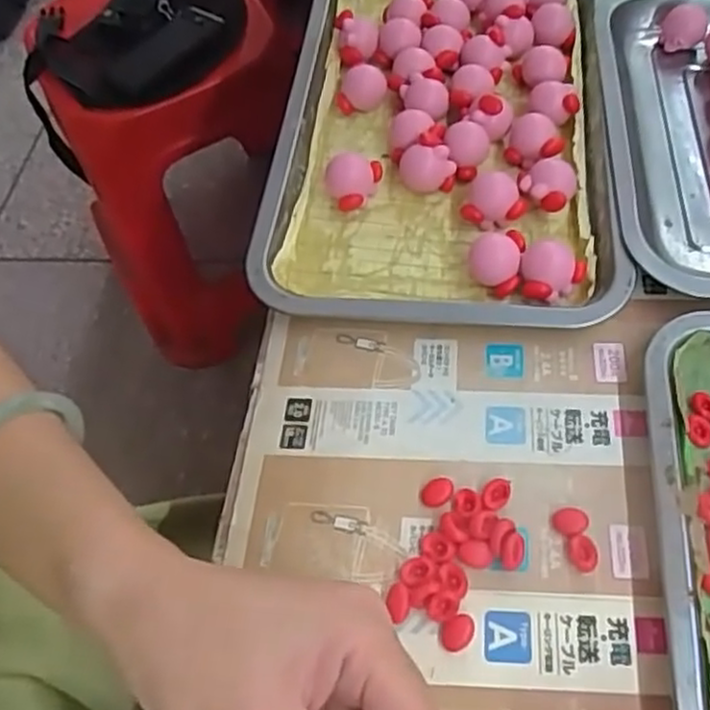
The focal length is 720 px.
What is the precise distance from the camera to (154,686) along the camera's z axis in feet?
0.716

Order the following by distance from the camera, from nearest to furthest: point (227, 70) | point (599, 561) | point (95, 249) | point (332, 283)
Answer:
point (599, 561), point (332, 283), point (227, 70), point (95, 249)

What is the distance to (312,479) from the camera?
36.0 cm

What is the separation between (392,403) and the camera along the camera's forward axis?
1.231ft

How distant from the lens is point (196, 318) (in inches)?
48.90

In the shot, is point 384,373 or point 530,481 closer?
point 530,481

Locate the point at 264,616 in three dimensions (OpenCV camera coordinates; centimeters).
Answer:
(-2.5, 7.4, 21.9)

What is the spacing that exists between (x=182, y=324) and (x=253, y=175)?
398mm

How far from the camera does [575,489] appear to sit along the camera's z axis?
34.0cm

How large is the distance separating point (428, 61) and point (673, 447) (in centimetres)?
29.6

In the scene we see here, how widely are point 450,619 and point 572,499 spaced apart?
0.079m

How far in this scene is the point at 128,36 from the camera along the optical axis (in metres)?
0.971

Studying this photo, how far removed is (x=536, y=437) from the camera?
355mm

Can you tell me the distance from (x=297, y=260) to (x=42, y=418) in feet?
0.545

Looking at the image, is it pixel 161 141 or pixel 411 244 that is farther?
pixel 161 141

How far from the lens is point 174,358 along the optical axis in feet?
4.228

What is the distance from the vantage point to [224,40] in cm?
93.8

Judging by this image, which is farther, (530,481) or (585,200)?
(585,200)

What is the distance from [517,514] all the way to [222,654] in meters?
0.167

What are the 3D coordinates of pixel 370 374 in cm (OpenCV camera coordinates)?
(0.9, 0.9, 38.5)

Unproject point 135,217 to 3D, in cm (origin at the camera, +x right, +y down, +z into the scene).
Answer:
(-31.7, -20.4, 107.9)

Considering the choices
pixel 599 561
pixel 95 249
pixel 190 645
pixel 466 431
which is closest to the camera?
pixel 190 645

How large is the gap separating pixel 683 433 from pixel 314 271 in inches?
8.49
